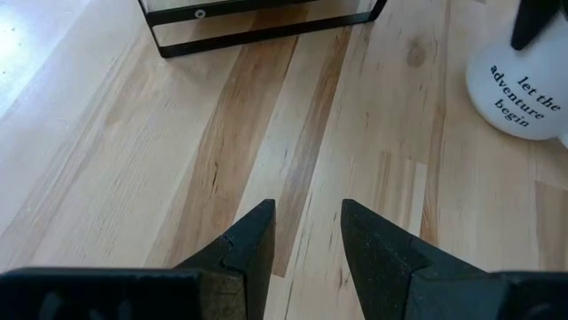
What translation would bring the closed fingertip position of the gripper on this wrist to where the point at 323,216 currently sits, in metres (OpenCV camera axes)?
(0.016, 0.019, 0.095)

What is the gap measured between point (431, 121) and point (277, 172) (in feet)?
0.464

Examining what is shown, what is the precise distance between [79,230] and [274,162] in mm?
135

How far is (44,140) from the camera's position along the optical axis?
198mm

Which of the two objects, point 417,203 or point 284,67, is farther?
point 284,67

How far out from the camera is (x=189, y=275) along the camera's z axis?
0.035 metres

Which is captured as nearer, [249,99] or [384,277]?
[384,277]

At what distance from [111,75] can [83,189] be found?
9.1 centimetres

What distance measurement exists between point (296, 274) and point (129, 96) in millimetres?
179

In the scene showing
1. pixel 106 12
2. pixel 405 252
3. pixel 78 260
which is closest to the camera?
pixel 405 252

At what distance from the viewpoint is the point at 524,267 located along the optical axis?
211mm

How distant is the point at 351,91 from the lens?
0.245 metres

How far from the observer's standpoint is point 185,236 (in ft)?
0.618

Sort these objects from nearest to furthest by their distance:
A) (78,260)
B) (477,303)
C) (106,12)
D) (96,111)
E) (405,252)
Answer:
(477,303) < (405,252) < (78,260) < (96,111) < (106,12)

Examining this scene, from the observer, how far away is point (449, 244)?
0.210m

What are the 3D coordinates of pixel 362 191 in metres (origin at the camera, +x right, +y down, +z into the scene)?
(0.057, 0.022, 0.215)

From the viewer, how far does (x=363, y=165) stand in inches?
8.75

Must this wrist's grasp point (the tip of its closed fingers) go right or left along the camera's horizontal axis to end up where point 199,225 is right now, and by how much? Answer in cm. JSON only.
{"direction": "left", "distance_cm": 6.8}

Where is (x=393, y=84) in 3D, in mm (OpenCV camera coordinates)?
(95, -69, 253)

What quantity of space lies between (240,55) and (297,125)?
0.079 m

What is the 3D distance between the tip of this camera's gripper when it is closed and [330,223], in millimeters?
99

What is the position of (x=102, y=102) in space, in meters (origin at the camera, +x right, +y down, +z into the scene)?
(-0.137, -0.045, 0.213)

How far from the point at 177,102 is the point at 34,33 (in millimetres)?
129

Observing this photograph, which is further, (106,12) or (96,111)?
(106,12)

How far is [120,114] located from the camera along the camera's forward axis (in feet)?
0.694

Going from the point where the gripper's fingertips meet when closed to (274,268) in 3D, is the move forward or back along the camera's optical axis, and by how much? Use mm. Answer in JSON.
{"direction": "forward", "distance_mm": 79}

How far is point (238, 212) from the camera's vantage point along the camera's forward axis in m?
0.198
